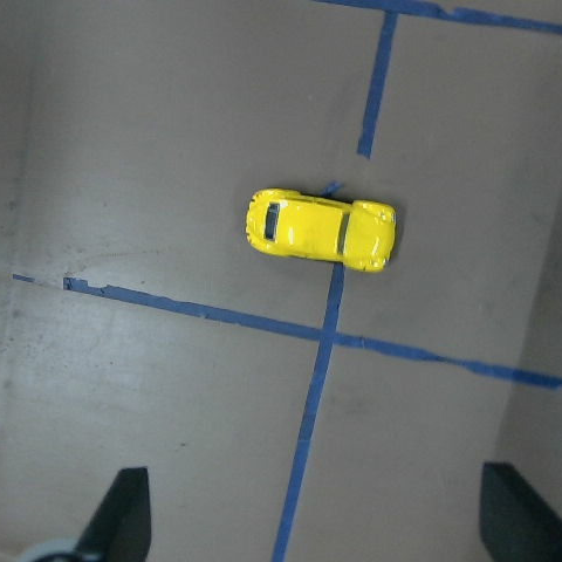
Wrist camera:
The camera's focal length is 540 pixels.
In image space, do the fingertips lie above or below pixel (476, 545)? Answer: above
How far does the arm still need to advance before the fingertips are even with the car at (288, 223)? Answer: 22.1 centimetres
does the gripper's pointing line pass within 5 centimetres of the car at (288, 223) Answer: no
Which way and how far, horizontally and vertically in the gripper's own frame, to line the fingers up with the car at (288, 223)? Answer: 0.1 centimetres left, then 7.8 centimetres up
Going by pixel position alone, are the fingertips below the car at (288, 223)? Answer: yes
